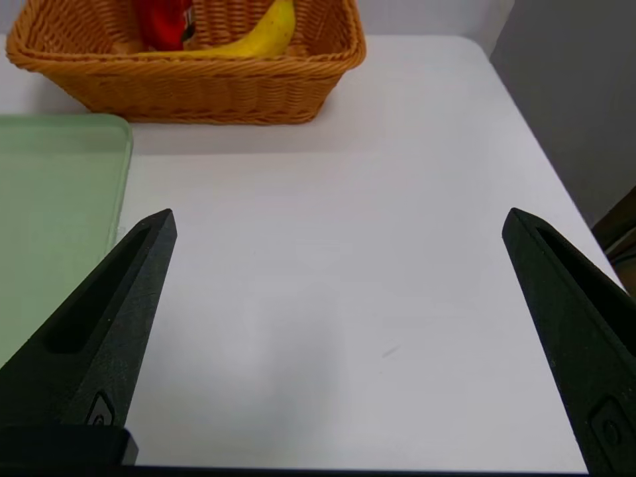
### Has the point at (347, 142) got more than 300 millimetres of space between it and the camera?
yep

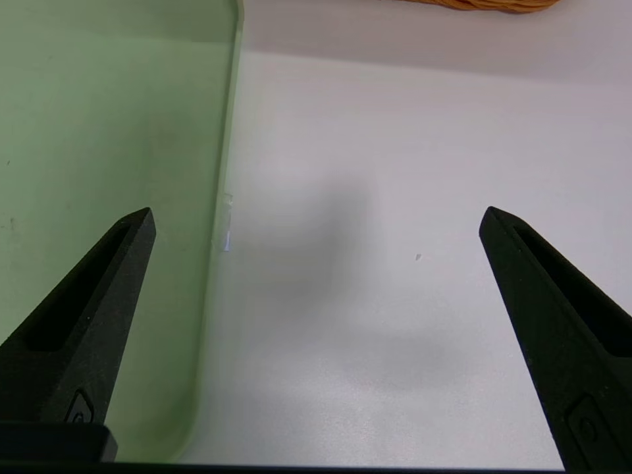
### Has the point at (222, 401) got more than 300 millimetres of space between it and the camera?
nope

